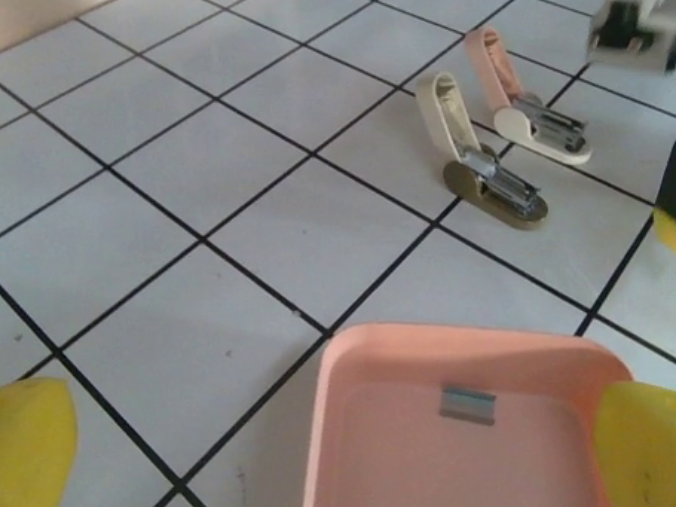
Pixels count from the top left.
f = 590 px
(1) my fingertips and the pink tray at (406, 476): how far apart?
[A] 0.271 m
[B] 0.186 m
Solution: [B]
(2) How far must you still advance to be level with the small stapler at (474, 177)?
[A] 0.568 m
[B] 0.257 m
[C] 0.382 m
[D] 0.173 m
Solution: [B]
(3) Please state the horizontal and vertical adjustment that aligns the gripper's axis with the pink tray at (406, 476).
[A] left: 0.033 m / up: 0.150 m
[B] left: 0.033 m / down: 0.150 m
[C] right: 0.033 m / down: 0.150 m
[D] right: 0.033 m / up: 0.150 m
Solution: [C]
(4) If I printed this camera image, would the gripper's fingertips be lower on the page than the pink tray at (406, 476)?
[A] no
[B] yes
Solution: [A]
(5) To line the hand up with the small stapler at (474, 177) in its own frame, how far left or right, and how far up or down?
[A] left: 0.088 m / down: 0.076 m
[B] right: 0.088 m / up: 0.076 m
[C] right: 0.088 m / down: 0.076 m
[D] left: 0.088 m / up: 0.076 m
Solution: [C]
